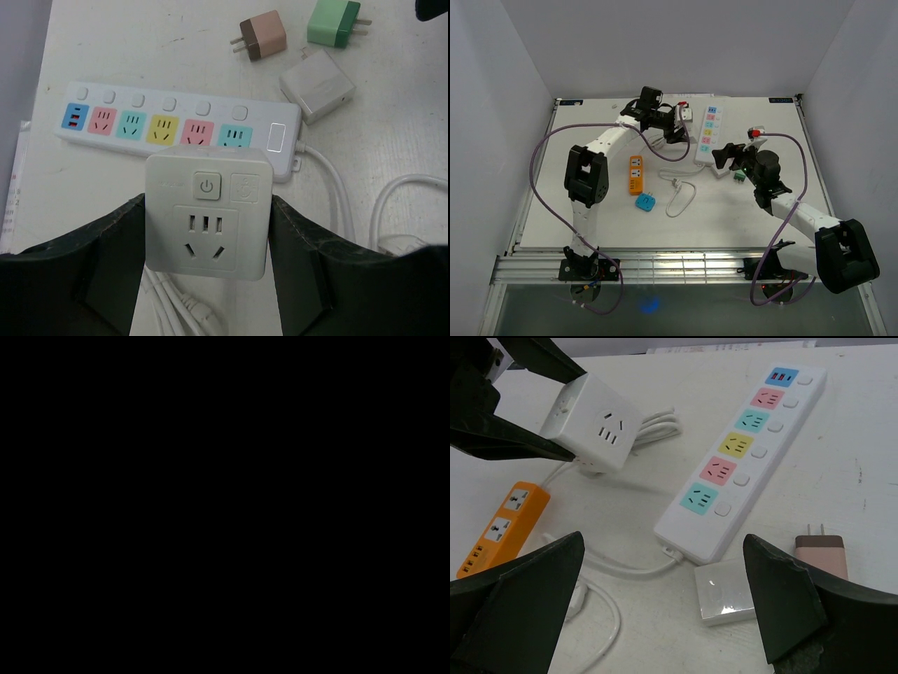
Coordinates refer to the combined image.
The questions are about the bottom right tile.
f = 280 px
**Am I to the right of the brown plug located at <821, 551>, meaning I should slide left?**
No

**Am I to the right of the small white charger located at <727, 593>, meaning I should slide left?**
No

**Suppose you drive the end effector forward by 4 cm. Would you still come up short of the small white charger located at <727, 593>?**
No

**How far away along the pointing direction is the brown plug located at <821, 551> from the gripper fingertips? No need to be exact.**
0.05 m

